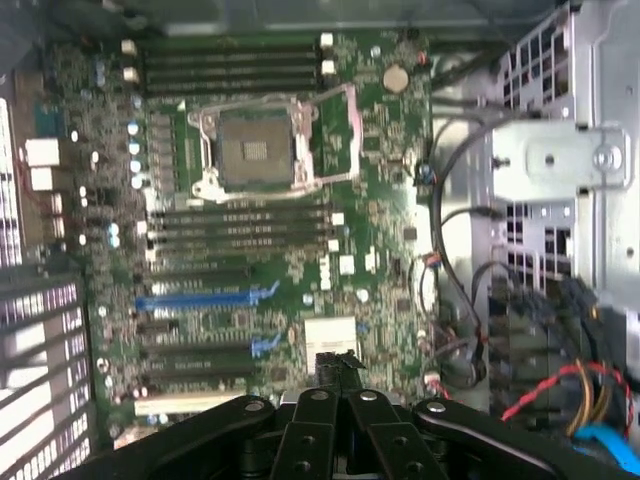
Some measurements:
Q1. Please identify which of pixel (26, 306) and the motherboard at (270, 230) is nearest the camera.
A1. pixel (26, 306)

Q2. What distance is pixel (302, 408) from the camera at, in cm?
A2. 10

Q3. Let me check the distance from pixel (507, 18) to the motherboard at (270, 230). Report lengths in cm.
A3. 25

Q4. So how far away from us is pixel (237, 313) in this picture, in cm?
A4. 32

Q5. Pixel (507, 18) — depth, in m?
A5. 0.30

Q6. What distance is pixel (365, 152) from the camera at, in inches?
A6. 12

